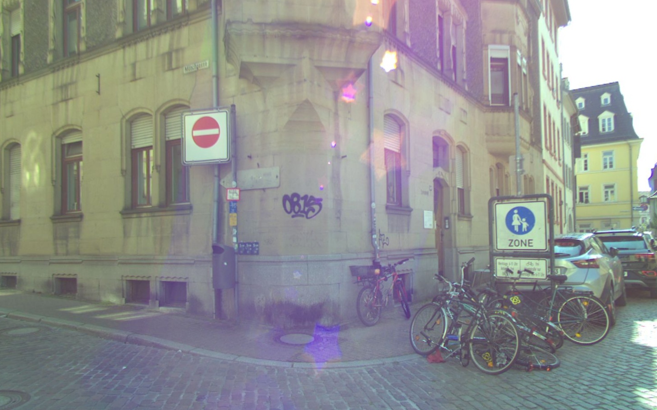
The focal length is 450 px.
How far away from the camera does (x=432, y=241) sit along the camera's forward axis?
10.6m

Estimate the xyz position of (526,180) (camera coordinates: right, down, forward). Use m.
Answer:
(8.21, -0.96, 19.27)

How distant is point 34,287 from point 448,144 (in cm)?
1085

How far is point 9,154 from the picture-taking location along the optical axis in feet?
36.8

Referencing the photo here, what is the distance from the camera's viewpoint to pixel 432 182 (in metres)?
10.8

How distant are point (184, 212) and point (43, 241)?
4496mm

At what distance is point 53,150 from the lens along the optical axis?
10084mm

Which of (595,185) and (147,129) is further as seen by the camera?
(595,185)

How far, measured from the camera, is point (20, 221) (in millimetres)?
10508

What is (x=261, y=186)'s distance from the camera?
731cm

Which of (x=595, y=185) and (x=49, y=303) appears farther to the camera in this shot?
(x=595, y=185)

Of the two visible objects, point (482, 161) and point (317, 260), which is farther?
point (482, 161)

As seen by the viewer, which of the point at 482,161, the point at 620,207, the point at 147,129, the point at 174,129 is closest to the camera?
the point at 174,129

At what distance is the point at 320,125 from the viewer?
7357 millimetres

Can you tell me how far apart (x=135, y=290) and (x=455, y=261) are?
7.90m

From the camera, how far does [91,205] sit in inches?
367

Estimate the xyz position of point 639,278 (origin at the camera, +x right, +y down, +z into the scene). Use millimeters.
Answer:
(7087, 1654, 10585)

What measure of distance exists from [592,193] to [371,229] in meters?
40.2

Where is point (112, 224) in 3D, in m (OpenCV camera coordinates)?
(-4.43, 0.40, 8.94)

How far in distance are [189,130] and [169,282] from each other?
2.83 metres

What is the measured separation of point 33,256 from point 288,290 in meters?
7.01

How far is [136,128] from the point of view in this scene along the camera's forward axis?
902 cm

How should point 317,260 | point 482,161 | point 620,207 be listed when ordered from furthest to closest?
point 620,207 → point 482,161 → point 317,260
